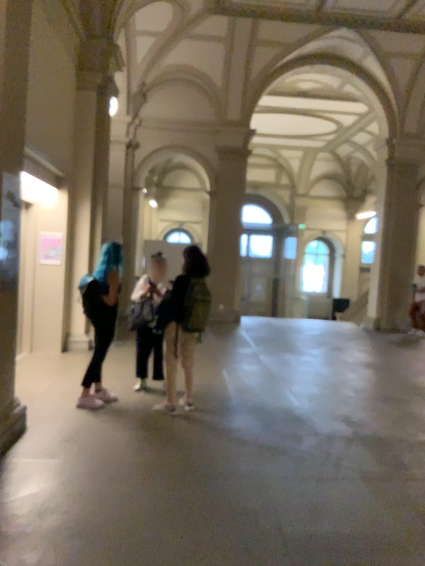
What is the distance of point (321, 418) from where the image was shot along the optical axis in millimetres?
4734

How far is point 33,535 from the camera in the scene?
8.32 feet

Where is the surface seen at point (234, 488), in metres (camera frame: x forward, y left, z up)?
(3.23, -0.14, -1.40)

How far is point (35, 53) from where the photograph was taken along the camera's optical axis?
16.0 feet

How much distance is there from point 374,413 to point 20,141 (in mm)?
4157

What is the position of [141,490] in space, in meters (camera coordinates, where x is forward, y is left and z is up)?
(3.12, 0.47, -1.36)

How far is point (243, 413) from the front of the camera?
187 inches

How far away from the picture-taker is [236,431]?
430 centimetres

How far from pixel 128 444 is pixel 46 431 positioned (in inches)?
28.5

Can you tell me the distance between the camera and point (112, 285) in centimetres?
472

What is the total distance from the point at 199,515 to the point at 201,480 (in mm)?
461

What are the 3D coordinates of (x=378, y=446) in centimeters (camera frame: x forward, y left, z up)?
(409, -141, -141)

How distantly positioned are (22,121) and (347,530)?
11.8ft

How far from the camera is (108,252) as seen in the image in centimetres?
482

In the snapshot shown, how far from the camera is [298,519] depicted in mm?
2883

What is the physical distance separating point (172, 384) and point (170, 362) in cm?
23

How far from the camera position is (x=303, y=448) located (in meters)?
3.97
